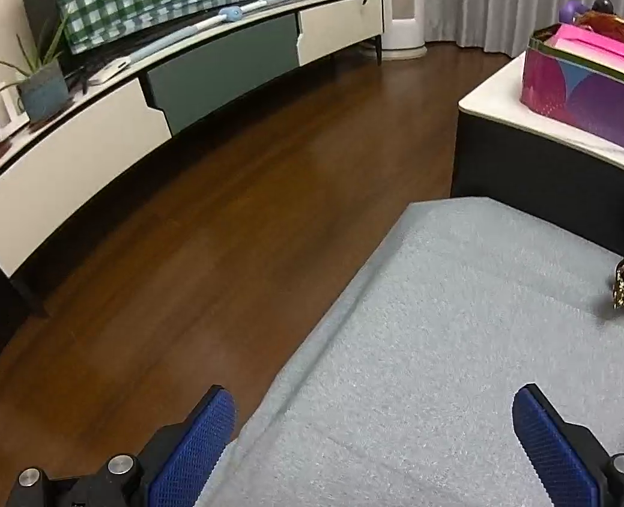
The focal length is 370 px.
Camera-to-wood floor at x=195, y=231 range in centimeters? 93.3 centimetres
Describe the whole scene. A room with a dark brown wood floor has a long white and grey-green cabinet along the left, with a potted plant and a green checked cloth on top. A light grey sheet covers the surface in the foreground, beside a black and white table holding a colourful box of items. Two blue gripper pads reach in from the bottom edge, and a grey curtain hangs at the back.
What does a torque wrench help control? How tightly a bolt is fastened
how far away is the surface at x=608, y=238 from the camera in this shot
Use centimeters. 27.8 centimetres
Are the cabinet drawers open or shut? The drawers on the long low cabinet are shut.
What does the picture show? A gripper with two blue pads is held above a light grey sheet in a room with a dark wood floor and a long low cabinet.
